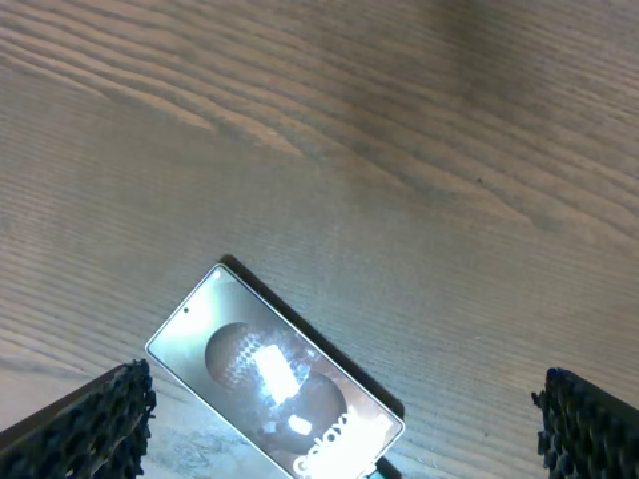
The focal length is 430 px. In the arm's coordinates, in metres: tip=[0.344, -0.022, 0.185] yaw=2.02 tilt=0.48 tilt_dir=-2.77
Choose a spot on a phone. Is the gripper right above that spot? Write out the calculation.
Phone: pixel (226, 345)
Going straight down, the gripper lands at: (344, 296)
Offset right in the picture ~ -0.075 m
Offset up in the picture ~ -0.031 m
Picture right, in the arm's axes = (cos(yaw), sin(yaw)) = (cos(2.02), sin(2.02)) = (-0.434, 0.901)
Picture up, in the arm's axes = (-sin(yaw), cos(yaw)) = (-0.901, -0.434)
Move = offset right * picture right + offset up * picture up = -0.075 * (-0.434, 0.901) + (-0.031) * (-0.901, -0.434) = (0.060, -0.054) m
Target = tip + move = (0.344, -0.022) + (0.060, -0.054) = (0.404, -0.076) m
Length of the move = sqrt(0.060**2 + (-0.054)**2) = 0.081 m
Lined up (within 0.02 m)? 0.081 >= 0.02, so no
